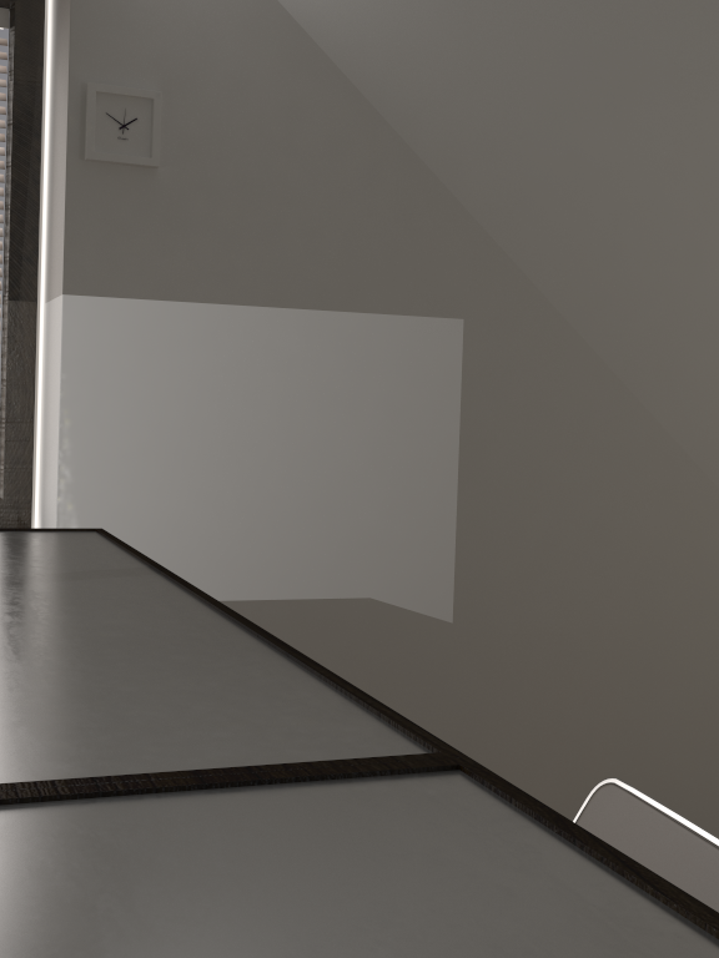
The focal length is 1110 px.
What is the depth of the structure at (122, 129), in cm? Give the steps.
Edge pixels: (120, 87), (120, 163)
True size ≈ 18.4 cm
Size in pixels = 163 - 87 = 76 px
Distance from the camera = focal length · true size / size in pixels = 1110 · 18.4 / 76 = 268.7 cm
